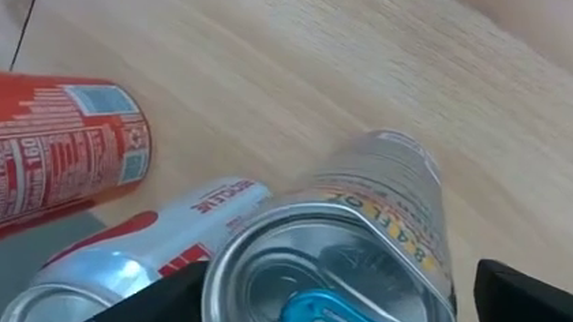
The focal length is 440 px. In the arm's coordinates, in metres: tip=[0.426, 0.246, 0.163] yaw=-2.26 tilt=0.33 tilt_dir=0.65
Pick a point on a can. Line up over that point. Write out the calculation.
Can: pixel (332, 314)
Where the gripper would land: (347, 287)
Offset right in the image ≈ 0.000 m
Offset up in the image ≈ 0.000 m
Image right, in the arm's axes = (cos(yaw), sin(yaw)) = (cos(-2.26), sin(-2.26)) = (-0.636, -0.772)
Image up, in the arm's axes = (-sin(yaw), cos(yaw)) = (0.772, -0.636)
Move = offset right * image right + offset up * image up = 0.000 * (-0.636, -0.772) + 0.000 * (0.772, -0.636) = (0.000, 0.000) m
Goal = tip + move = (0.426, 0.246) + (0.000, 0.000) = (0.426, 0.246) m
Length of the move = sqrt(0.000^2 + 0.000^2) = 0.000 m
Lined up before the move (within 0.02 m)? 0.000 < 0.02, so yes
